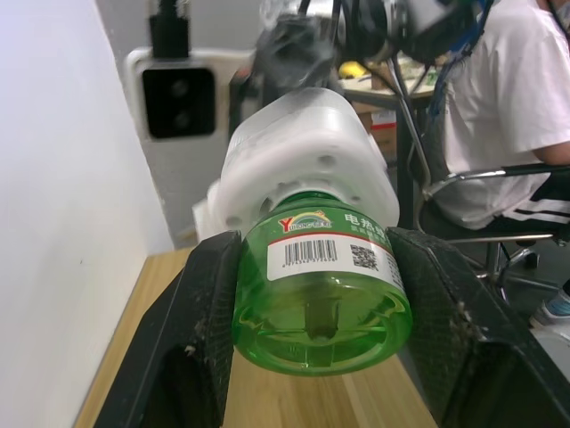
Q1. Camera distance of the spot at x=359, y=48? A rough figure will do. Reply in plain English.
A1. The spot at x=359, y=48 lies at roughly 29 cm from the camera.

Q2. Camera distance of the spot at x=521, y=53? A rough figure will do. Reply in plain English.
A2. The spot at x=521, y=53 lies at roughly 75 cm from the camera.

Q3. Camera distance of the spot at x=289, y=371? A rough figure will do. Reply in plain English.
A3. The spot at x=289, y=371 lies at roughly 8 cm from the camera.

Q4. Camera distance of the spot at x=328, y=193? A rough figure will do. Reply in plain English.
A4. The spot at x=328, y=193 lies at roughly 11 cm from the camera.

